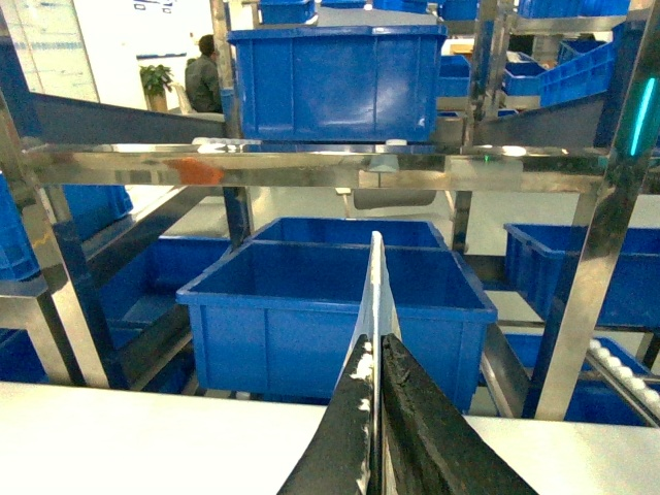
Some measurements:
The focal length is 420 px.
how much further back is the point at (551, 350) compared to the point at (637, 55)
15.0 cm

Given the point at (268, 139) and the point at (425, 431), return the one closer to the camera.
The point at (425, 431)

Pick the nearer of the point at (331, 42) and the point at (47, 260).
The point at (47, 260)

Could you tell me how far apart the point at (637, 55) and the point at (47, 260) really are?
66.0 cm

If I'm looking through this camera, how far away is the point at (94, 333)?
57.5 cm

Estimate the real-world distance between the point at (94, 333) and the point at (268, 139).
39.8 cm

